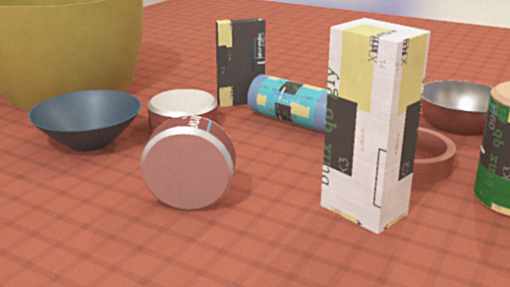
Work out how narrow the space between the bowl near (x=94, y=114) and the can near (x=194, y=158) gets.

8.5 cm

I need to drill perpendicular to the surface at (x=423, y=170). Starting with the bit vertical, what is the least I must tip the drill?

90°

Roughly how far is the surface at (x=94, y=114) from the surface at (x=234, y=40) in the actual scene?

19.9 cm

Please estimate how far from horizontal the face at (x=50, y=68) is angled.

79°

